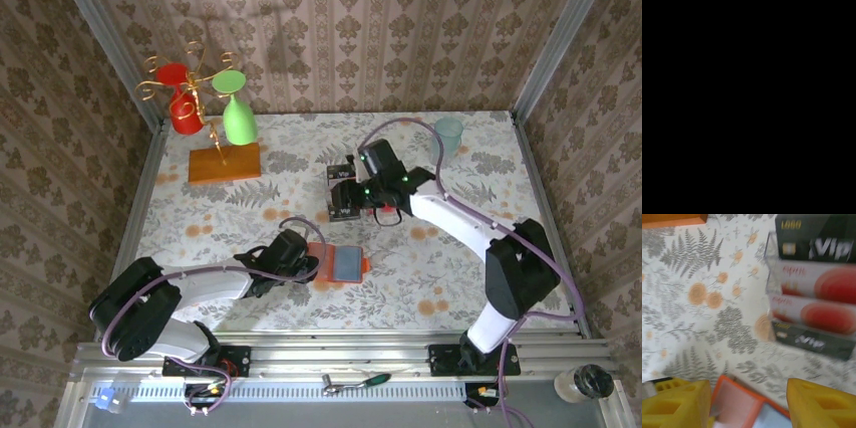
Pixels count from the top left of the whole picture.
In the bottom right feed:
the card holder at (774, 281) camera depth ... 173mm
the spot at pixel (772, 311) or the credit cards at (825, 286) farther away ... the spot at pixel (772, 311)
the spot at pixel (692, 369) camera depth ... 294mm
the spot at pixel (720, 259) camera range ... 296mm
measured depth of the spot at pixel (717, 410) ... 246mm
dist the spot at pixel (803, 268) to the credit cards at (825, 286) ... 25mm
